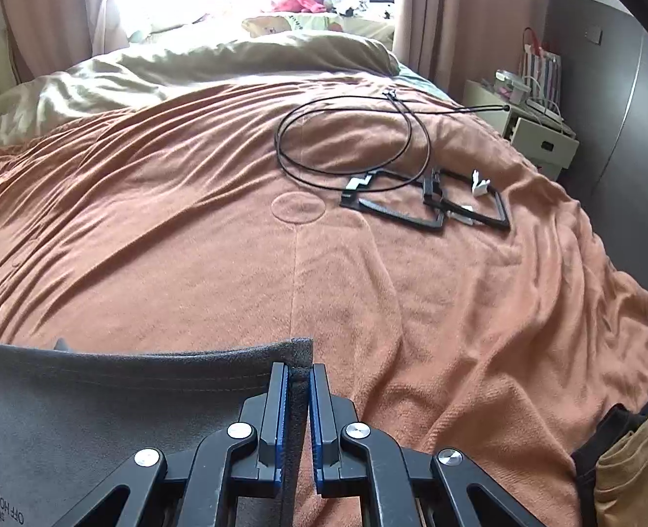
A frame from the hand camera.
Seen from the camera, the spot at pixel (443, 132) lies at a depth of 39 cm.
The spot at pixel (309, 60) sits 71 cm from the camera.
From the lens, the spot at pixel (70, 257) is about 26 cm away.
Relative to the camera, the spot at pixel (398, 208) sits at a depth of 31 cm.
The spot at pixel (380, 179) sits 35 cm from the camera.
